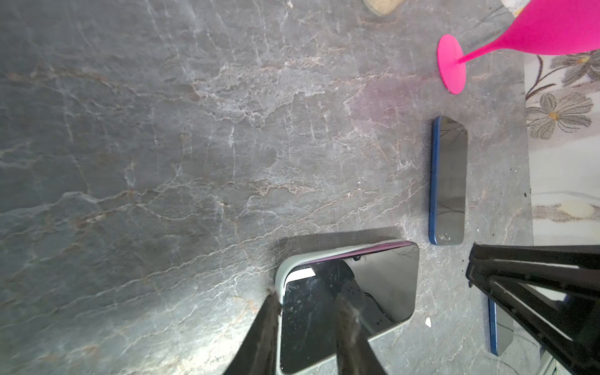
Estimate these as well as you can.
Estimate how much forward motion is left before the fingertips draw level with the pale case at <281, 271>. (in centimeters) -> 4.0 centimeters
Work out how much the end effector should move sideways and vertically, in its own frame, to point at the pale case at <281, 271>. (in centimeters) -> left 1.6 centimeters, down 2.4 centimeters
